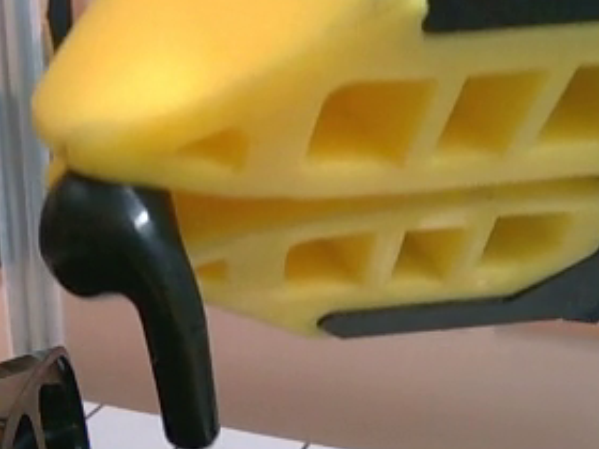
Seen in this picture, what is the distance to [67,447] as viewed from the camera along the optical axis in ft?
0.272

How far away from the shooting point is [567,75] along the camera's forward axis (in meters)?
0.084

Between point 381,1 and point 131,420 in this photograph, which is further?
point 131,420

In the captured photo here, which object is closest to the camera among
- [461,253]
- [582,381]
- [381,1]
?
[381,1]

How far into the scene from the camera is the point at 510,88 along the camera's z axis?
3.37 inches

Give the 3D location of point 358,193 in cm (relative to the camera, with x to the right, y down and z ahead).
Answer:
(0.6, -0.3, 9.0)

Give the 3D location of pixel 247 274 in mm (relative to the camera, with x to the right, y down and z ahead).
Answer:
(-6, 6, 96)

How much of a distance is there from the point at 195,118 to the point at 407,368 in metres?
0.699

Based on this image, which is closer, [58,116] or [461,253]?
[58,116]

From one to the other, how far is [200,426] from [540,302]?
5.1 centimetres

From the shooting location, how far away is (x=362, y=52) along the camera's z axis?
75 mm

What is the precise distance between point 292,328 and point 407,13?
4.6 centimetres

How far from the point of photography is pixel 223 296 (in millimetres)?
98

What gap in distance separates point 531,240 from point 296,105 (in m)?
0.041

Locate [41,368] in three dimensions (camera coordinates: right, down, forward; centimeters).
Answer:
(-2.6, 1.4, 8.2)

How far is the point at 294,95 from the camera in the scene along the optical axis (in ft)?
0.254

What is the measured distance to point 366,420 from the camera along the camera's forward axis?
2.533ft

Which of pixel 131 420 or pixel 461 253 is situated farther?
pixel 131 420

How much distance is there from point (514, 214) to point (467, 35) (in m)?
0.030

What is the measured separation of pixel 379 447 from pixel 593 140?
0.714 metres

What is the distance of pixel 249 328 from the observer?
0.791m

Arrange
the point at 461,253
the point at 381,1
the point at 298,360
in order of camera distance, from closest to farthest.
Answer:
the point at 381,1 < the point at 461,253 < the point at 298,360

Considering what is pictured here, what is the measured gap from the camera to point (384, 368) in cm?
76.0
